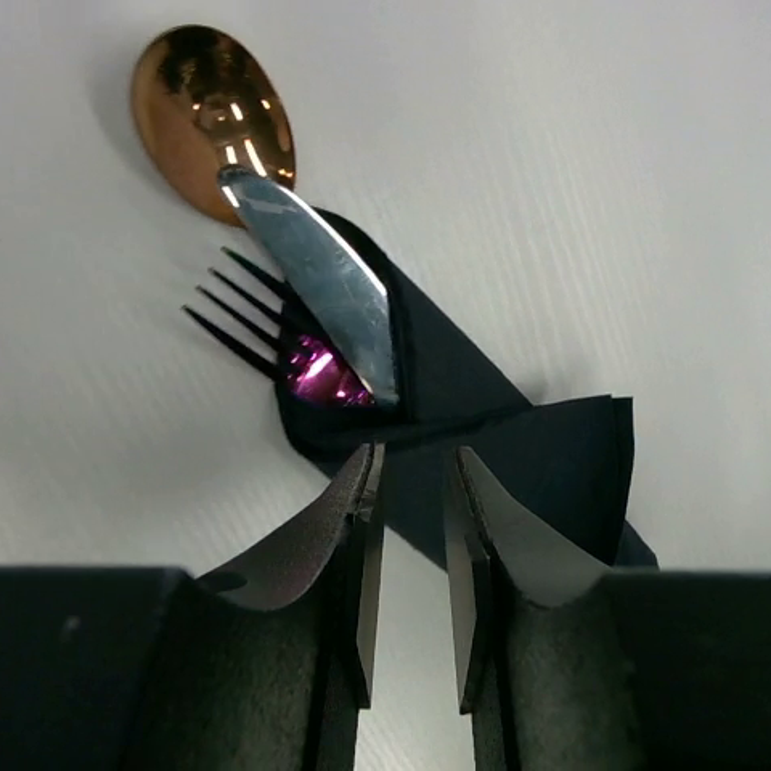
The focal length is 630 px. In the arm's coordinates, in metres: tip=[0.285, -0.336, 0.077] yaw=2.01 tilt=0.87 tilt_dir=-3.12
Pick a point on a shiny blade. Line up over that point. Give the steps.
Shiny blade: at (326, 273)
Spot straight below the gripper: (336, 429)
Error right in the image ≈ -0.004 m
Error up in the image ≈ 0.048 m
Image right, in the arm's axes = (cos(yaw), sin(yaw)) = (cos(2.01), sin(2.01)) = (-0.425, 0.905)
Image up, in the arm's axes = (-sin(yaw), cos(yaw)) = (-0.905, -0.425)
Move = error right × image right + error up × image up = -0.004 × (-0.425, 0.905) + 0.048 × (-0.905, -0.425) = (-0.042, -0.024) m
New position = tip + move = (0.285, -0.336) + (-0.042, -0.024) = (0.243, -0.360) m
Length of the move = √((-0.042)² + (-0.024)²) = 0.048 m
Lined up before the move (within 0.02 m)? 0.048 ≥ 0.02, so no
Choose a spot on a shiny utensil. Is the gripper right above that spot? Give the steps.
Shiny utensil: at (209, 113)
Spot straight below the gripper: (336, 429)
Error right in the image ≈ -0.037 m
Error up in the image ≈ 0.088 m
Image right, in the arm's axes = (cos(yaw), sin(yaw)) = (cos(2.01), sin(2.01)) = (-0.425, 0.905)
Image up, in the arm's axes = (-sin(yaw), cos(yaw)) = (-0.905, -0.425)
Move = error right × image right + error up × image up = -0.037 × (-0.425, 0.905) + 0.088 × (-0.905, -0.425) = (-0.064, -0.071) m
New position = tip + move = (0.285, -0.336) + (-0.064, -0.071) = (0.221, -0.407) m
Length of the move = √((-0.064)² + (-0.071)²) = 0.096 m
Lined up (within 0.02 m)? 0.096 ≥ 0.02, so no
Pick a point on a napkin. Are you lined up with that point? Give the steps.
Napkin: at (559, 456)
Spot straight below the gripper: (336, 429)
Error right in the image ≈ 0.083 m
Error up in the image ≈ -0.016 m
Image right, in the arm's axes = (cos(yaw), sin(yaw)) = (cos(2.01), sin(2.01)) = (-0.425, 0.905)
Image up, in the arm's axes = (-sin(yaw), cos(yaw)) = (-0.905, -0.425)
Move = error right × image right + error up × image up = 0.083 × (-0.425, 0.905) + (-0.016) × (-0.905, -0.425) = (-0.021, 0.082) m
New position = tip + move = (0.285, -0.336) + (-0.021, 0.082) = (0.264, -0.254) m
Length of the move = √((-0.021)² + 0.082²) = 0.085 m
Lined up (within 0.02 m)? 0.085 ≥ 0.02, so no
